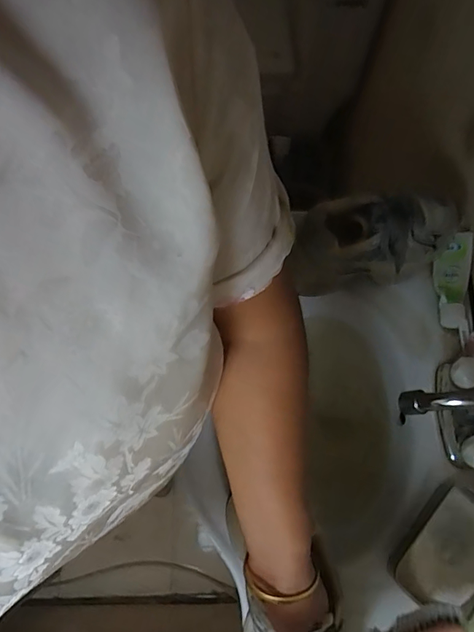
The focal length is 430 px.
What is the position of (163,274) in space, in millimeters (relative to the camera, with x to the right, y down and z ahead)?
(-28, -16, 166)

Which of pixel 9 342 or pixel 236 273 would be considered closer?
pixel 9 342

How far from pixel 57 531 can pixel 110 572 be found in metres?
1.128

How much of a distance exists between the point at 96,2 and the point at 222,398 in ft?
0.826

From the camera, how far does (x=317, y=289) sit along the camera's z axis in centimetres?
59.8

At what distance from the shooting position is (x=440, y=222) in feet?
1.810

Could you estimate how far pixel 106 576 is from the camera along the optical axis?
114.5 cm

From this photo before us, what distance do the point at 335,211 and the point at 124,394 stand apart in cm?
42.2

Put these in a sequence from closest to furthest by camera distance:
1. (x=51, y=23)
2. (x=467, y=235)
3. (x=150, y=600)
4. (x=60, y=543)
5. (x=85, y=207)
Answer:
(x=51, y=23)
(x=85, y=207)
(x=60, y=543)
(x=467, y=235)
(x=150, y=600)

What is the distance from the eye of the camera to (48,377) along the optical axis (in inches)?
6.63

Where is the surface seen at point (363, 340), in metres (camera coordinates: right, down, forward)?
(0.184, 0.036, 0.617)

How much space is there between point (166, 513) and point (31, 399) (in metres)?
1.139

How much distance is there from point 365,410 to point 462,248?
10.57 inches

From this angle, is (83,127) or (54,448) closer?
(83,127)

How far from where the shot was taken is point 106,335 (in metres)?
0.172

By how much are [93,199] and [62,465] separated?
0.123 m

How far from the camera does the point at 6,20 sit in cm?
11.9

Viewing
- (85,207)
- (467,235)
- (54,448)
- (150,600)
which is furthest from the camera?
(150,600)

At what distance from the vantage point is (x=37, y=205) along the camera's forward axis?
0.137 metres

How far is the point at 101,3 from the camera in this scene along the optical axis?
0.403 feet

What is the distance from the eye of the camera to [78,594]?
1.126 metres

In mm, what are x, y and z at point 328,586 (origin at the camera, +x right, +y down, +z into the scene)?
(86, 252, 390)

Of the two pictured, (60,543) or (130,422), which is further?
(60,543)
